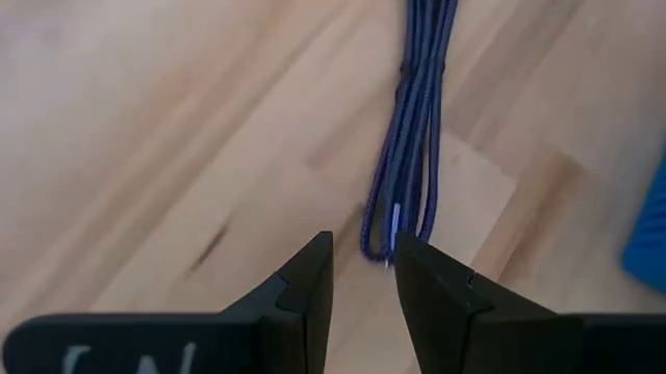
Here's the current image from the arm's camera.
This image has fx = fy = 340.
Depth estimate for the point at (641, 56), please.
0.179m.
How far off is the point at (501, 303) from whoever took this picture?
0.061m.
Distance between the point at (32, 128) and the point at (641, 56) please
0.295m.
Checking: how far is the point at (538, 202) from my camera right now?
0.157m.
